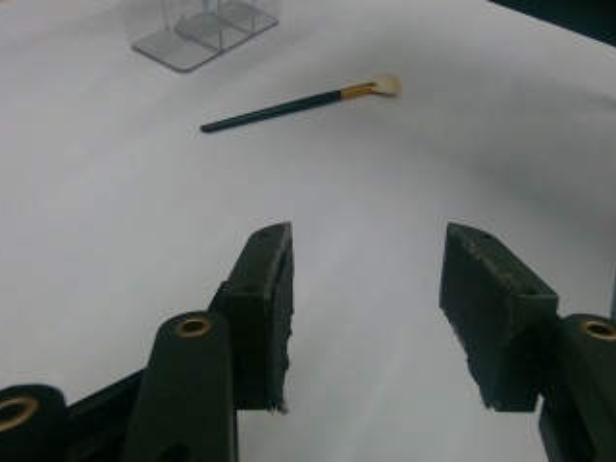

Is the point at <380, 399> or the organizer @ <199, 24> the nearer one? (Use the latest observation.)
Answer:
the point at <380, 399>
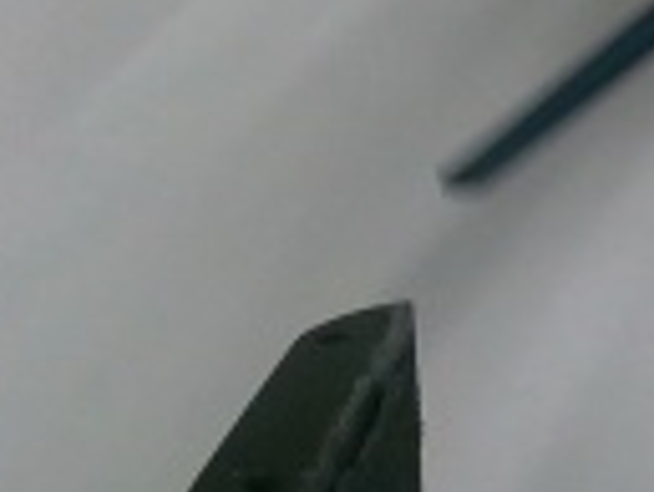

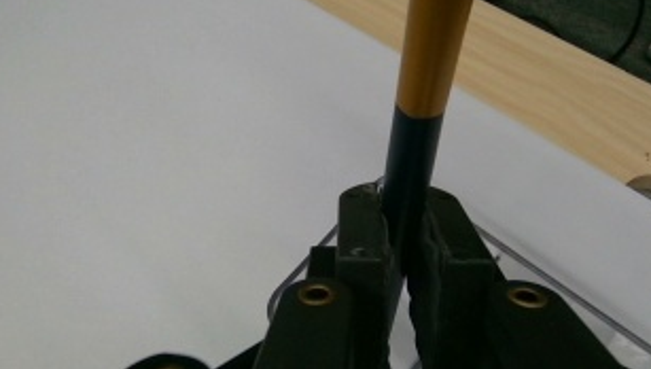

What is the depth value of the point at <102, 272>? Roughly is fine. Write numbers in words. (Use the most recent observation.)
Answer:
ten inches
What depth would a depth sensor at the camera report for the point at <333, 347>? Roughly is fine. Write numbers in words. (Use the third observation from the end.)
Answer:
eight inches
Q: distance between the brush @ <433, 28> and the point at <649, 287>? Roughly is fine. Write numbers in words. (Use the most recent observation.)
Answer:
nine inches
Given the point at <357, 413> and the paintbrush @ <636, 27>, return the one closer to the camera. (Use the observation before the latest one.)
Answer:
the point at <357, 413>
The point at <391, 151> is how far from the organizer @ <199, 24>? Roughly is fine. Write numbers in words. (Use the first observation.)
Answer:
seven inches
